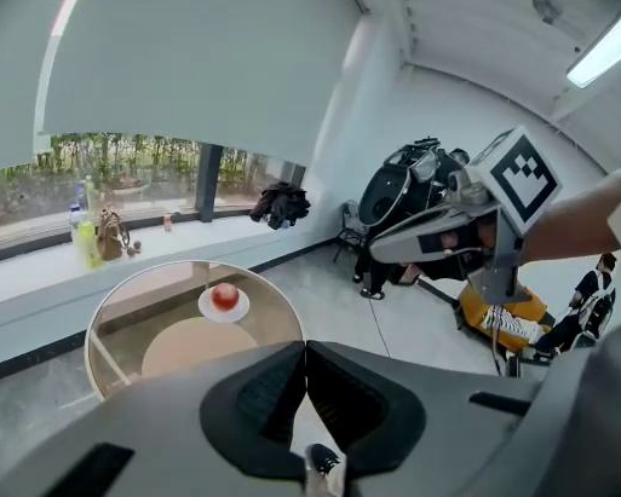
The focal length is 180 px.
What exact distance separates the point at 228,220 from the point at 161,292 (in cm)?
86.7

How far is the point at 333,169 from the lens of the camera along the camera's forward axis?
1.767m

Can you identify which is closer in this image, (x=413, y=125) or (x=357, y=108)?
(x=357, y=108)

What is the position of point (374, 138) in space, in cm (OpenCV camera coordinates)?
(87.6, -151.0, 222.7)

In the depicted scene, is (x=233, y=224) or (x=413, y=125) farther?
(x=413, y=125)

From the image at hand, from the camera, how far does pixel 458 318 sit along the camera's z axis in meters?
2.009

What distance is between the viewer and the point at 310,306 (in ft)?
4.701

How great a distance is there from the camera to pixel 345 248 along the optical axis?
2.821 metres

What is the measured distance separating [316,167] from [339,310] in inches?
54.99

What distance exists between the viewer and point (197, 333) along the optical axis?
488 mm

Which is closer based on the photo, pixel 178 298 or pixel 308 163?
pixel 178 298

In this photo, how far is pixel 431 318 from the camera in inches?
71.64

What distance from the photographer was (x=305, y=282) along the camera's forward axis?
1.702 meters

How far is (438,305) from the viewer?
2.173m

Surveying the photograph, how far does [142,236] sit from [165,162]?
1.499 feet

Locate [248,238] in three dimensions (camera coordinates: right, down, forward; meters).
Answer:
(-0.429, -0.069, 1.233)

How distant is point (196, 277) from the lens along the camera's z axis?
2.180 ft

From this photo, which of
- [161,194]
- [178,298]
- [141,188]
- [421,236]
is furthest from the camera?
[161,194]

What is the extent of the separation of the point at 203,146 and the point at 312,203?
1165 mm

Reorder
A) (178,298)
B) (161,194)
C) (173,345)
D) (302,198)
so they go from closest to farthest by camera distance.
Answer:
(173,345), (178,298), (161,194), (302,198)

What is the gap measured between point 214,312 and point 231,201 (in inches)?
46.47

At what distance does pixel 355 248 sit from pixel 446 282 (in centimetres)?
149.1

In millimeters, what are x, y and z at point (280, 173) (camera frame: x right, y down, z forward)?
(-303, -761, 1764)
